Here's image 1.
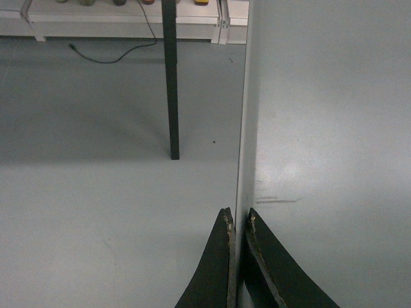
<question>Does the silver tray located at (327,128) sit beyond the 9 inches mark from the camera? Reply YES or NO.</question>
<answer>NO</answer>
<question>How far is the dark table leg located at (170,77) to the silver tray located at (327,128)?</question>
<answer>29.4 inches</answer>
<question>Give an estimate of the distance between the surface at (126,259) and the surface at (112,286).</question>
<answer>3.5 inches</answer>
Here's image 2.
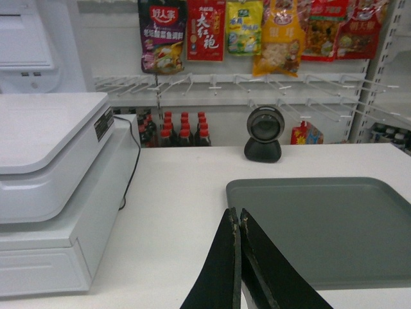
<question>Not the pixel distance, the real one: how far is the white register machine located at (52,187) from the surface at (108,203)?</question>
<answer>5.7 inches</answer>
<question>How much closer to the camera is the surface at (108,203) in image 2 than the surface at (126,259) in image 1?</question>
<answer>17.9 inches</answer>
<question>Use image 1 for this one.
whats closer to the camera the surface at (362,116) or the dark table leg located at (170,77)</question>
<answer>The surface at (362,116)</answer>
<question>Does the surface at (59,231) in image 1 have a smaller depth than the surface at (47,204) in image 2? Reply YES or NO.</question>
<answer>NO</answer>
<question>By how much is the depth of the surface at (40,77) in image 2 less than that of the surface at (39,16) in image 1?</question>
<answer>25.2 inches</answer>
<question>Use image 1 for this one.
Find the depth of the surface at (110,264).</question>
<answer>34.0 inches</answer>
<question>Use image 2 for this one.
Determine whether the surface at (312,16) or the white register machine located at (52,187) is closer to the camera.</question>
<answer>The white register machine located at (52,187)</answer>
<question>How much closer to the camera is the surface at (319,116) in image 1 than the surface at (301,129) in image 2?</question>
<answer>39.6 inches</answer>
